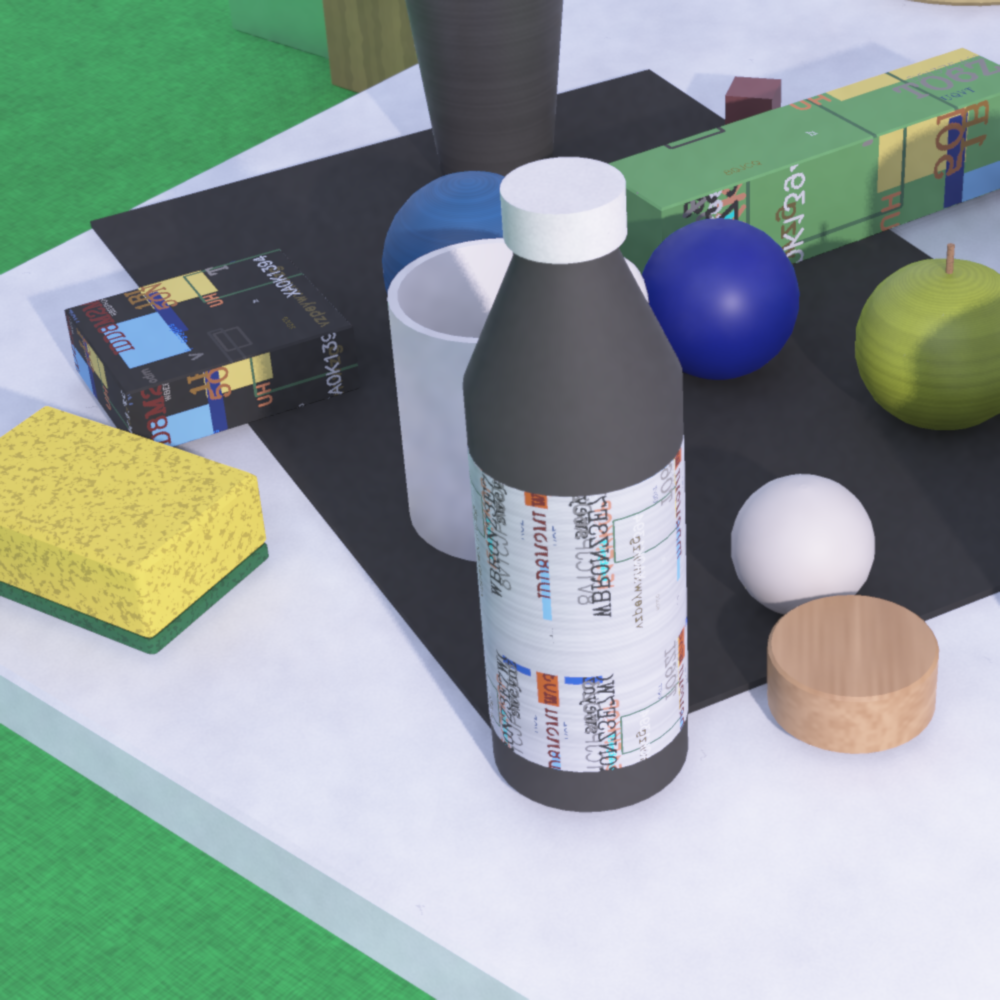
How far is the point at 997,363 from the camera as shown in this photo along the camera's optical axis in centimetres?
70.8

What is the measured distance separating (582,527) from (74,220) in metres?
2.231

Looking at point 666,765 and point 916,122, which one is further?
point 916,122

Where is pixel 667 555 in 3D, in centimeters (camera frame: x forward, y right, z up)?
(55.9, 4.3, -1.4)

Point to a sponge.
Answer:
(121, 529)

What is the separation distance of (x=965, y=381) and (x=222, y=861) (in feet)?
0.932

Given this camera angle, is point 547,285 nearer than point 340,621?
Yes

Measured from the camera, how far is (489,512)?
55.3 cm

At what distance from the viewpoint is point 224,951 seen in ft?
5.412

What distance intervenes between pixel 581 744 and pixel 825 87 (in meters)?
0.488

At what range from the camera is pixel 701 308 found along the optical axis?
29.11 inches

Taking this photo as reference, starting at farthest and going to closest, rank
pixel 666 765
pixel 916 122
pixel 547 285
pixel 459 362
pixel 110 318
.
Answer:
pixel 916 122 → pixel 110 318 → pixel 459 362 → pixel 666 765 → pixel 547 285

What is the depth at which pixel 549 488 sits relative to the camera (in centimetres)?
53.5

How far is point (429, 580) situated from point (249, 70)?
2.439m

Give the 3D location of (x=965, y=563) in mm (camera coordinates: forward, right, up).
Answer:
(678, 146, -20)

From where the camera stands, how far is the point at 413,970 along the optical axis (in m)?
0.582

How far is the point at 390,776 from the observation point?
617 millimetres

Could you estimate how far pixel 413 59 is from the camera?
2.824 meters
